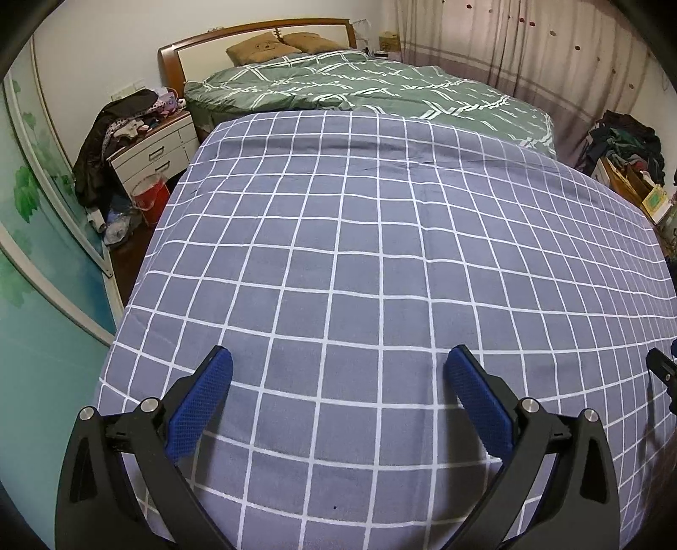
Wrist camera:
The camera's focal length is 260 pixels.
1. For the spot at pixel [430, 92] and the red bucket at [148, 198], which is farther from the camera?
red bucket at [148, 198]
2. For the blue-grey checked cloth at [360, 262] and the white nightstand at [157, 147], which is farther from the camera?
white nightstand
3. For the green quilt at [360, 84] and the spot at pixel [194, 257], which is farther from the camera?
green quilt at [360, 84]
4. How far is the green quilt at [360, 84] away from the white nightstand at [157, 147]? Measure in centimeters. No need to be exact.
122
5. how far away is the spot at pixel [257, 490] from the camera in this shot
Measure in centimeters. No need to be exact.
8
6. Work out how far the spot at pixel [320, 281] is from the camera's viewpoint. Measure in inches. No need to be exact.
6
